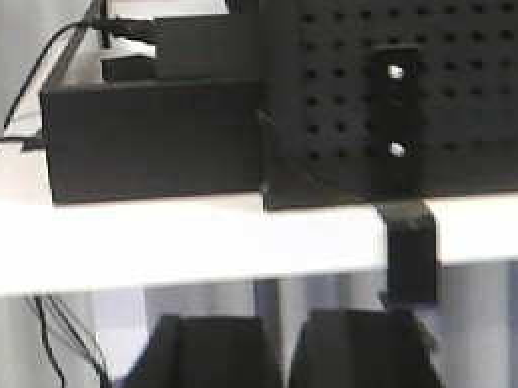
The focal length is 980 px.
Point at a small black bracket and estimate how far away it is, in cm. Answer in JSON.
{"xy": [393, 64], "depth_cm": 54.7}
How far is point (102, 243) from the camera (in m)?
0.549
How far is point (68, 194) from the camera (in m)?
0.586
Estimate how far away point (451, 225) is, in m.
0.552
